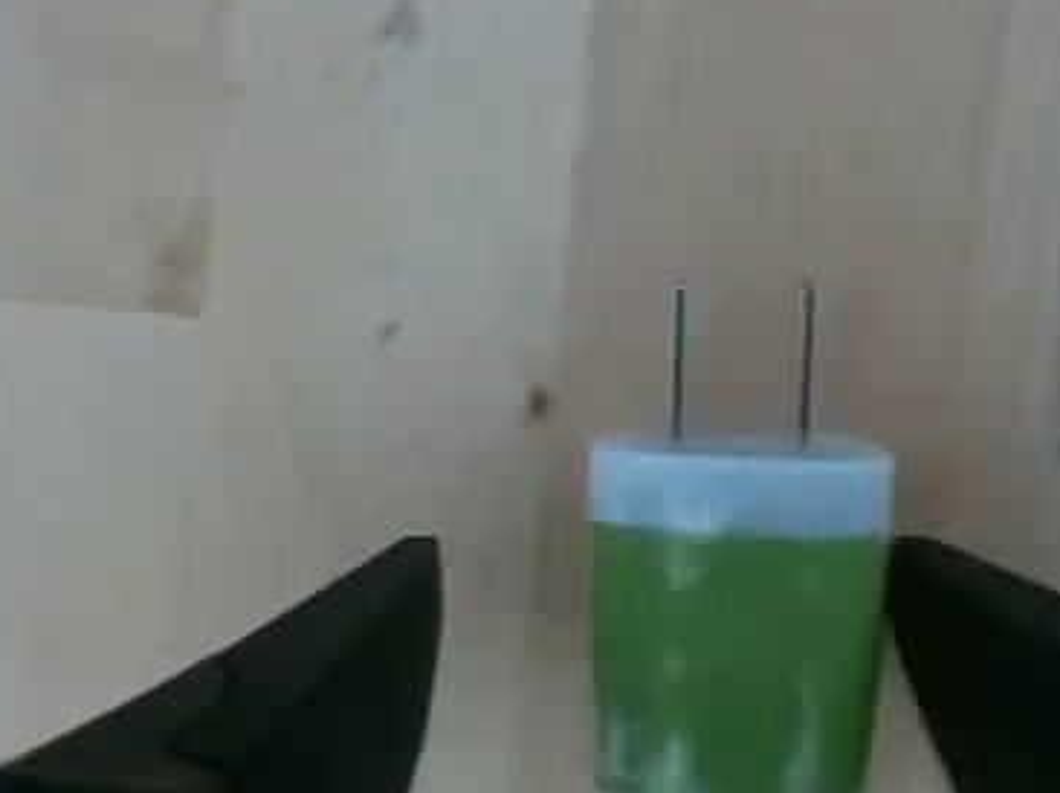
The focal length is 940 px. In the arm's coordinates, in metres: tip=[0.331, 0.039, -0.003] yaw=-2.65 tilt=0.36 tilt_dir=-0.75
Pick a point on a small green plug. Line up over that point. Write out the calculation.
Small green plug: pixel (745, 620)
Spot straight below the gripper: (664, 566)
Error right in the picture ≈ 0.008 m
Error up in the picture ≈ -0.001 m
Picture right, in the arm's axes = (cos(yaw), sin(yaw)) = (cos(-2.65), sin(-2.65)) = (-0.882, -0.472)
Picture up, in the arm's axes = (-sin(yaw), cos(yaw)) = (0.472, -0.882)
Move = error right × picture right + error up × picture up = 0.008 × (-0.882, -0.472) + (-0.001) × (0.472, -0.882) = (-0.008, -0.003) m
New position = tip + move = (0.331, 0.039) + (-0.008, -0.003) = (0.323, 0.036) m
Distance to move = √((-0.008)² + (-0.003)²) = 0.009 m
Lined up already (within 0.02 m)? 0.009 < 0.02, so yes
